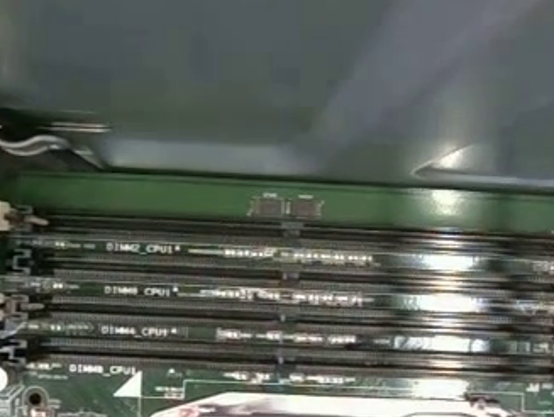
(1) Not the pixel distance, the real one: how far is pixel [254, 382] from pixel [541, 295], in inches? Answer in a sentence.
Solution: The estimated distance from pixel [541, 295] to pixel [254, 382] is 2.9 inches.
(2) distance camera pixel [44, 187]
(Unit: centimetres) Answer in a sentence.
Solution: Pixel [44, 187] is at a depth of 16.2 centimetres.
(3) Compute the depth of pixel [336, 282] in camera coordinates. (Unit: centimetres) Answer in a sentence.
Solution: From the lens, pixel [336, 282] is about 16.7 centimetres away.
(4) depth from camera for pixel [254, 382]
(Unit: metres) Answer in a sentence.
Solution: The camera is separated from pixel [254, 382] by 0.163 metres.
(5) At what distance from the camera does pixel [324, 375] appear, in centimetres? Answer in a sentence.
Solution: Seen from the camera, pixel [324, 375] lies at a depth of 16.5 centimetres.
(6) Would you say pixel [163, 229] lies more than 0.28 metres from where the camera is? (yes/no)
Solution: no
